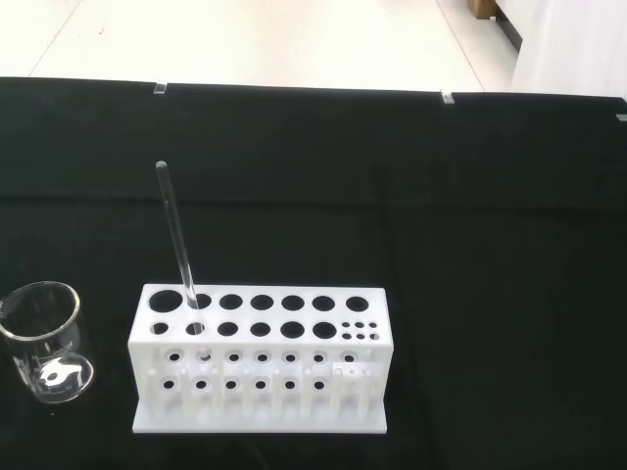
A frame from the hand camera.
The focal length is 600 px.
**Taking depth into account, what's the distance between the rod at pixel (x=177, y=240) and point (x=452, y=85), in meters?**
2.267 m

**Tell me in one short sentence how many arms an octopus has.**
An octopus has eight arms.

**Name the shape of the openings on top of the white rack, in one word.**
Round

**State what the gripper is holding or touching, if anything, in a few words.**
Nothing visible; no gripper in view

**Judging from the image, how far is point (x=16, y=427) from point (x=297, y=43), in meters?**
2.418 m

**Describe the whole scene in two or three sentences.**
A white rack with rows of holes stands on a black-covered table, with a thin clear rod leaning out of one of its holes. An empty clear glass beaker sits to the left of the rack. Beyond the table's far edge is a pale floor, with something white at the top right.

